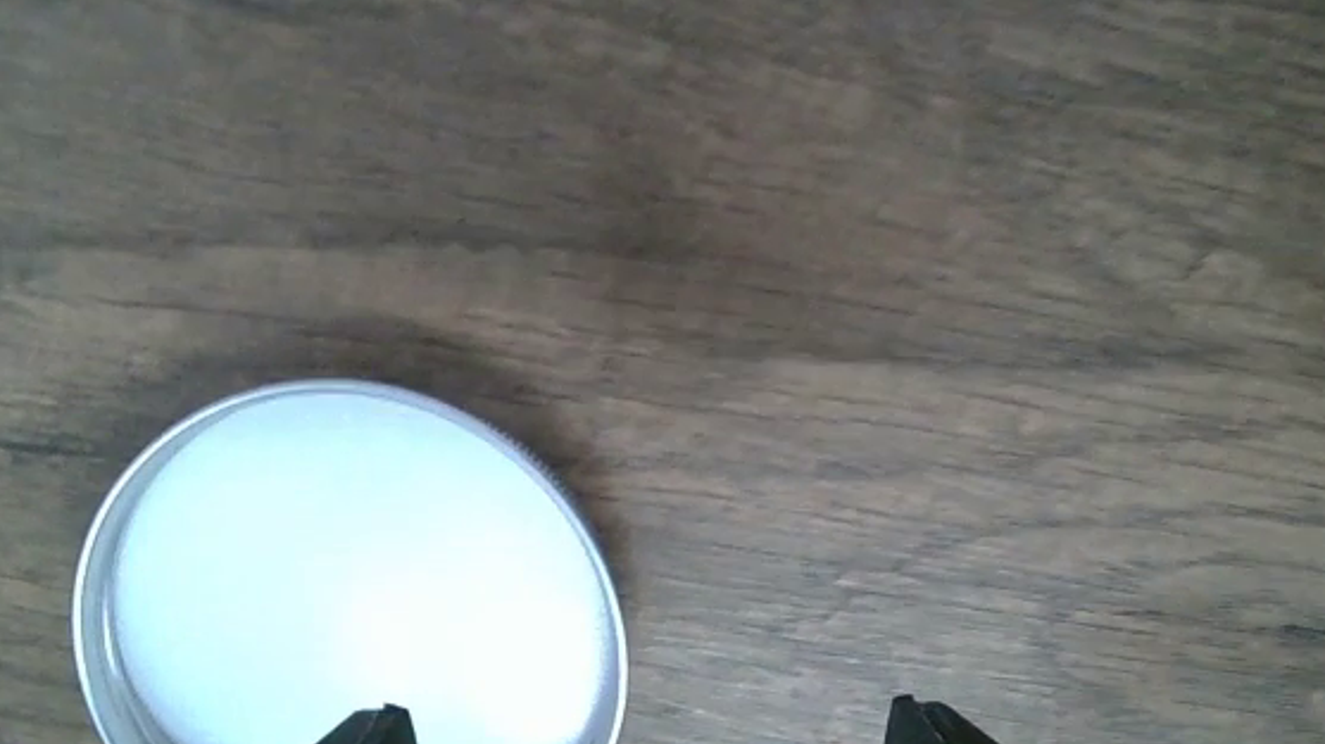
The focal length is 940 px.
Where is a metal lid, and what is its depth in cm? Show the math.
Location: (322, 550)
Opposite edges: (83, 560), (623, 695)
Size in the image = √((623 − 83)² + (695 − 560)²) = 557 px
Real size ≈ 8.7 cm
Distance from the camera = focal length × real size ÷ size in the image = 940 × 8.7 ÷ 557 = 14.7 cm
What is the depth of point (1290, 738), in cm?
15.2
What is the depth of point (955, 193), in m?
0.135
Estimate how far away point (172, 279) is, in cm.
14.2
